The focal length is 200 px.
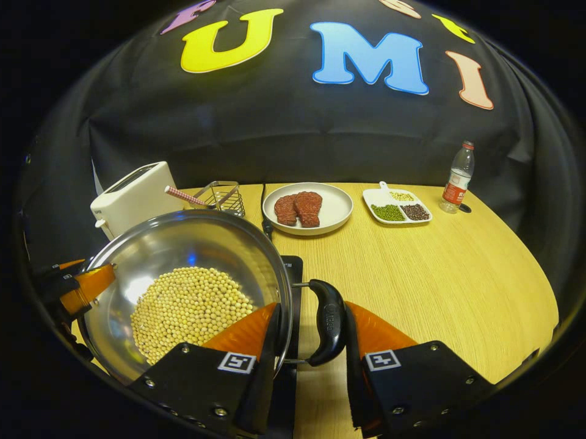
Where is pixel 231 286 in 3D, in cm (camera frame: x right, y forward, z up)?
(-7.5, 21.7, -9.2)

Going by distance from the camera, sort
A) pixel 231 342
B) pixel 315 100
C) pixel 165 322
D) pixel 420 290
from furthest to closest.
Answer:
pixel 315 100 > pixel 420 290 > pixel 165 322 > pixel 231 342

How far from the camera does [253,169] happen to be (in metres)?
0.602

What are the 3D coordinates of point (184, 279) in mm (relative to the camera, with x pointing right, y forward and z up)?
(-150, 228, -91)

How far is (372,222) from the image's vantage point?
0.420m

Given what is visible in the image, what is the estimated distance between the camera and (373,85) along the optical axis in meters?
0.397

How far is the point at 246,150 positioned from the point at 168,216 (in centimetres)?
39.9

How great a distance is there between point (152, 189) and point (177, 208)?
12.0cm

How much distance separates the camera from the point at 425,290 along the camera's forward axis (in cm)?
25.1

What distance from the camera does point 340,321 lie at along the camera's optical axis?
0.355 feet

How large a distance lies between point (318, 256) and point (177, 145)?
23.64 inches

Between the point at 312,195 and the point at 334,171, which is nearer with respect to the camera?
the point at 312,195

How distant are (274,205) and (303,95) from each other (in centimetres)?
36.4

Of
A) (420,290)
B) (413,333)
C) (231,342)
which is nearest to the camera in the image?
(231,342)

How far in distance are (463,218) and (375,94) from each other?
1.554ft

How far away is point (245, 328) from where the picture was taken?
9.9 centimetres

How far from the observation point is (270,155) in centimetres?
56.9

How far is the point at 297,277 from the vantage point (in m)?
0.296

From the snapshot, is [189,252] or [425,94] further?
[425,94]

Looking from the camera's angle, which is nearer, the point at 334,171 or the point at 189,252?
the point at 189,252

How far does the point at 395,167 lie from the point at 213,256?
57.7 centimetres

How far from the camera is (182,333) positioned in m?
0.159

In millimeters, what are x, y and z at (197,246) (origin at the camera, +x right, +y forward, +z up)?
(-133, 248, -42)
